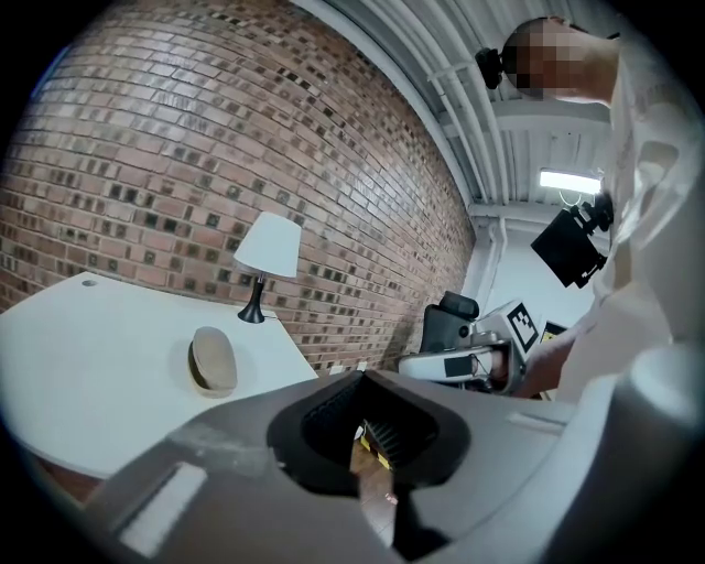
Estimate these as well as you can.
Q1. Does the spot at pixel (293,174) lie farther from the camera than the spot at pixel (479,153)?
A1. Nope.

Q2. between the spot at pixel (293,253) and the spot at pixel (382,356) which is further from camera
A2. The spot at pixel (382,356).

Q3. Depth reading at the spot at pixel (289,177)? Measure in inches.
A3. Around 22.8 in.

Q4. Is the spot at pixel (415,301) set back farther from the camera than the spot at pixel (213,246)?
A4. Yep.

